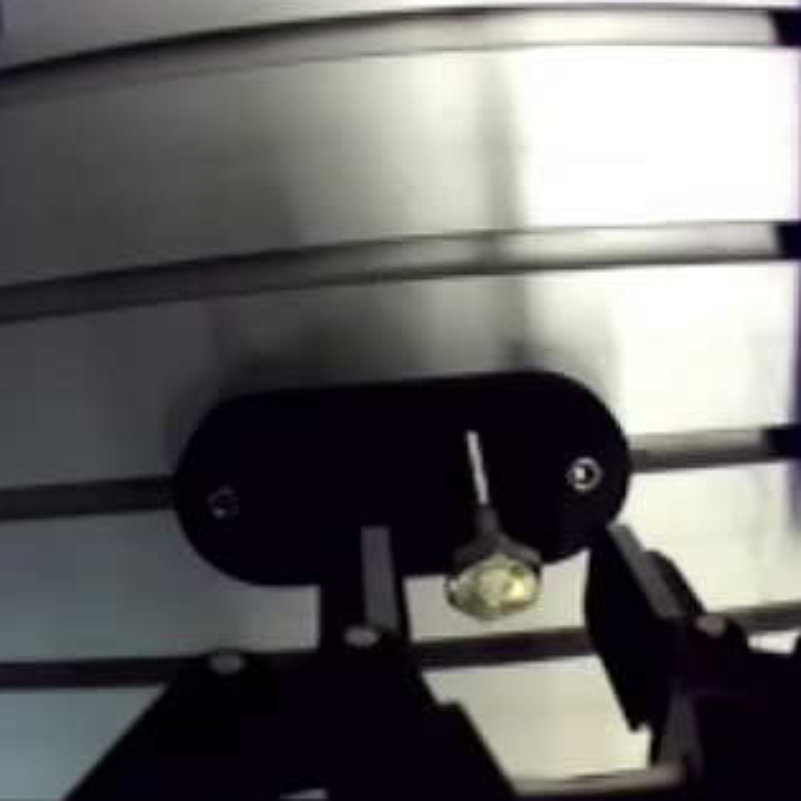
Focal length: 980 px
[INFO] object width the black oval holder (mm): 43
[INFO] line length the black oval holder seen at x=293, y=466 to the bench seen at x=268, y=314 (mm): 34
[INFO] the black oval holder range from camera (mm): 217
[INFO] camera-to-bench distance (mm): 216
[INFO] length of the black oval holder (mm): 105
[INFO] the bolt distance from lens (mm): 180
